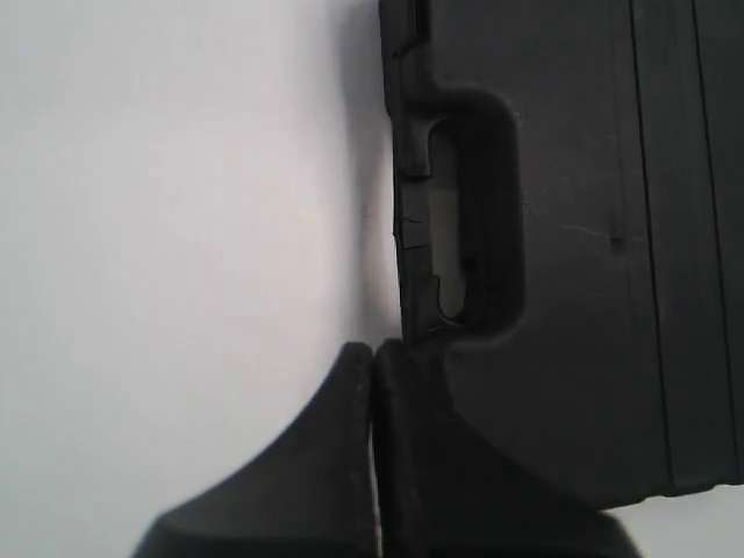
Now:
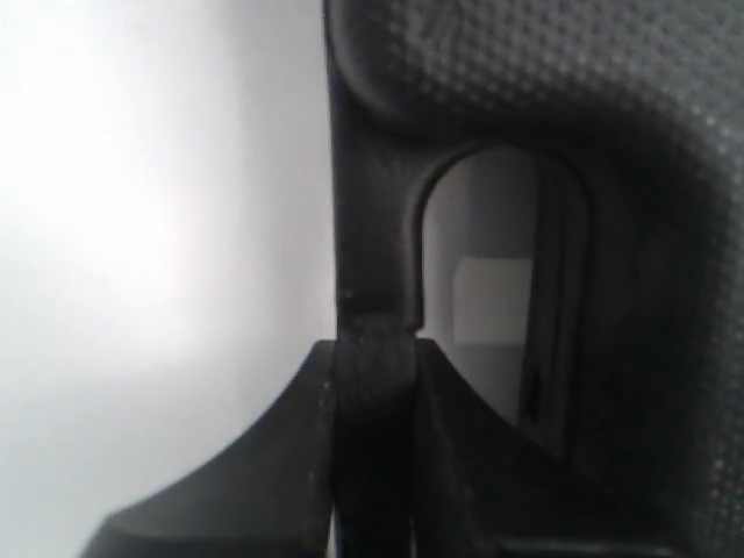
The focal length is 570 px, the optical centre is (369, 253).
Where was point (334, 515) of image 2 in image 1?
on the gripper
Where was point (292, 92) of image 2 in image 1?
[247, 143]
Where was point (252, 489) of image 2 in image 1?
on the gripper
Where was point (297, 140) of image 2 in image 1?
[247, 163]
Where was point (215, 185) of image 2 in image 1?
[208, 179]
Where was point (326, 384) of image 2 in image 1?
on the gripper
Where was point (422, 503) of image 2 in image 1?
on the gripper
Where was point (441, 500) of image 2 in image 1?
on the gripper
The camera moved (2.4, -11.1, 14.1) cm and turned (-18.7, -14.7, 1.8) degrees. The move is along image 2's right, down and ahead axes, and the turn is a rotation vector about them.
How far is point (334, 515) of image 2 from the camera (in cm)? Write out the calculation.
Match in image 1: it moves with the camera, so can't triangulate
Depth ≈ 10.2 cm
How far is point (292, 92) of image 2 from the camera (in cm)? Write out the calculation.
Match in image 1: (247, 143)
Lens distortion: small
With the camera's turn undone = (247, 143) rotated by (18.7, 14.7, -1.8) degrees = (384, -64)
Parallax in y = -64 − 92 = -156 px
Pixels from centre = -64 − 253 = -317 px
Depth = (focal length × move down − pixels from centre × move ahead) / parallax = (570 × (-11.1) − (-317) × 14.1) / (-156) = (-6327 − (-4469.7)) / (-156) = -1857.3 / (-156) = 11.9 cm
